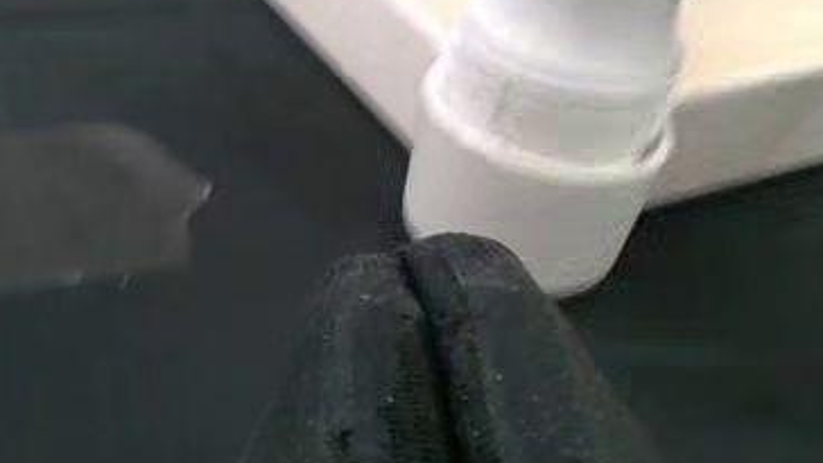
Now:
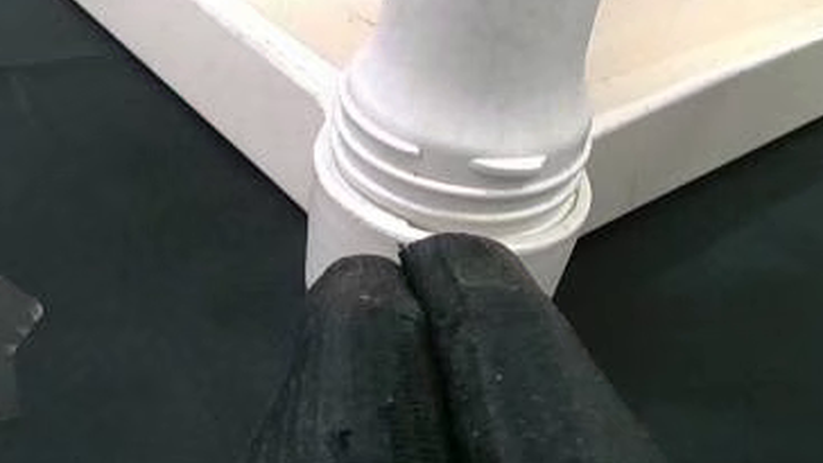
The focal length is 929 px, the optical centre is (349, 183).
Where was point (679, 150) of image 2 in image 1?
[789, 116]
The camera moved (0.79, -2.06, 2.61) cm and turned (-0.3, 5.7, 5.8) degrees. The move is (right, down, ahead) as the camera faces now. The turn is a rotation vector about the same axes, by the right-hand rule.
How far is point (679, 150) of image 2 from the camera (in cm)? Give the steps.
Same point in image 1: (789, 116)
Lens distortion: small
Without the rotation = (789, 116) rotated by (0.3, -5.7, -5.8) degrees = (672, 76)
Shift in y = 76 - 150 = -74 px
Pixels from centre = 76 - 183 = -107 px
Depth = (focal length · move down - pixels from centre · move ahead) / shift = (929 · (-2.06) - (-107) · 2.61) / (-74) = (-1913.74 - (-279.27)) / (-74) = -1634.47 / (-74) = 22.1 cm
